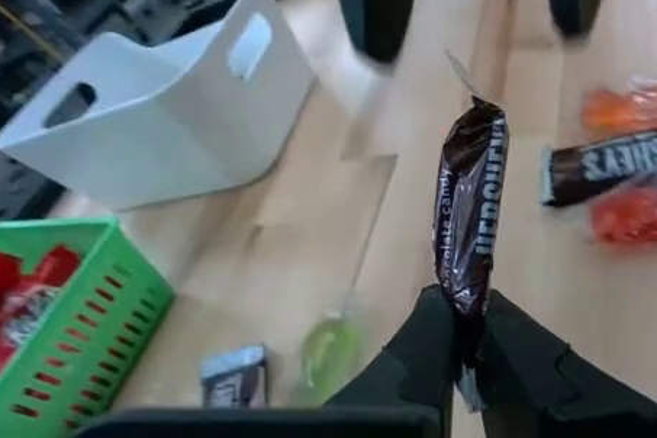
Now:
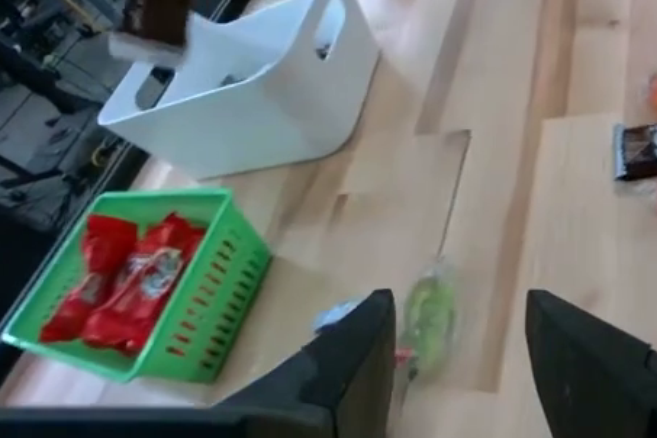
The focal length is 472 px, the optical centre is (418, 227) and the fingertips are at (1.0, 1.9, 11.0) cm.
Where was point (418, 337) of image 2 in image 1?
[314, 388]
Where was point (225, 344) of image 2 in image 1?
[103, 399]
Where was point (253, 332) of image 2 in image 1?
[137, 384]
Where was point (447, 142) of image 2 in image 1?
[371, 168]
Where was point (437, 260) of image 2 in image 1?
[348, 297]
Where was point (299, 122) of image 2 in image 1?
[210, 146]
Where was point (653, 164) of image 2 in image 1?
[582, 187]
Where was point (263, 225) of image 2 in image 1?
[169, 260]
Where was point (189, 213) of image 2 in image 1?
[77, 246]
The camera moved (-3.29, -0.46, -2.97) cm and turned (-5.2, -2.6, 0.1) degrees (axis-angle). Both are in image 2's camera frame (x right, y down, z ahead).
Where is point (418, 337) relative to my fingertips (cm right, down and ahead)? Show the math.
In image 1: (314, 388)
Lens distortion: small
Corrected for the turn = (314, 388) rotated by (5.2, 2.6, -0.1) degrees = (339, 340)
Shift in x = 339 - 418 = -79 px
Pixels from centre = 339 - 418 = -79 px
Depth = (focal length * move right - pixels from centre * move ahead) / shift = (472 * (-3.29) - (-79) * (-2.97)) / (-79) = (-1552.88 - 234.63) / (-79) = -1787.51 / (-79) = 22.6 cm
Right of the camera = (x - centre x) * depth / focal length = (418 - 418) * 22.6 / 472 = 0.0 cm
Down from the camera = (y - centre y) * depth / focal length = (337 - 227) * 22.6 / 472 = 5.3 cm
From the fingertips = (right, down, depth) - fingertips = (0.0, 5.3, 22.6) - (1.0, 1.9, 11.0) = (-1.0, 3.4, 11.6) cm
Between the fingers? no
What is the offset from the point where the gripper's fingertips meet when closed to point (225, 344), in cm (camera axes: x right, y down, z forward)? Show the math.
In image 1: (103, 399)
Lens distortion: small
Corrected for the turn = (103, 399) rotated by (5.2, 2.6, -0.1) degrees = (141, 348)
Shift in x = 141 - 225 = -84 px
Pixels from centre = 141 - 418 = -277 px
Depth = (focal length * move right - pixels from centre * move ahead) / shift = (472 * (-3.29) - (-277) * (-2.97)) / (-84) = (-1552.88 - 822.69) / (-84) = -2375.57 / (-84) = 28.3 cm
Right of the camera = (x - centre x) * depth / focal length = (225 - 418) * 28.3 / 472 = -11.6 cm
Down from the camera = (y - centre y) * depth / focal length = (344 - 227) * 28.3 / 472 = 7.0 cm
From the fingertips = (right, down, depth) - fingertips = (-11.6, 7.0, 28.3) - (1.0, 1.9, 11.0) = (-12.6, 5.1, 17.3) cm
Between the fingers? no
